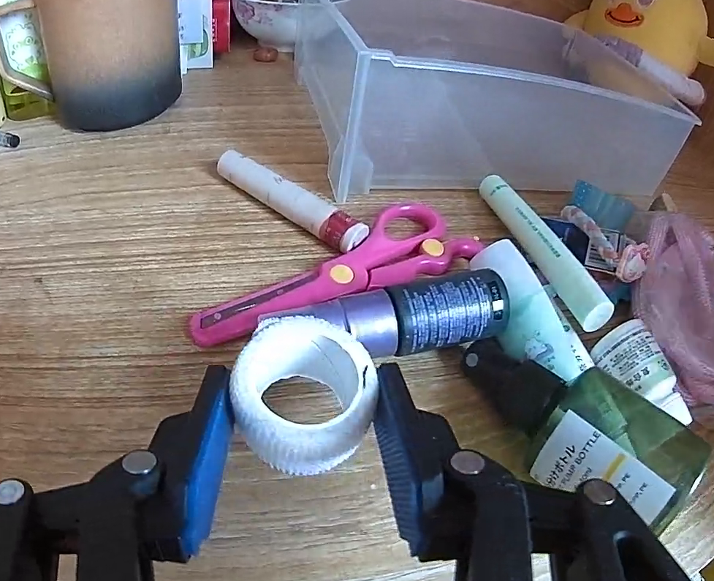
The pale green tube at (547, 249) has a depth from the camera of 7.2 inches.
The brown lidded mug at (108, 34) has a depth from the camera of 7.2 inches.
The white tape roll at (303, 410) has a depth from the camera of 5.7 inches.
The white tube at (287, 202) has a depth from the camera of 7.6 inches.
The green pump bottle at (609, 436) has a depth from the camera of 4.2 inches.
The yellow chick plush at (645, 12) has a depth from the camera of 12.4 inches.
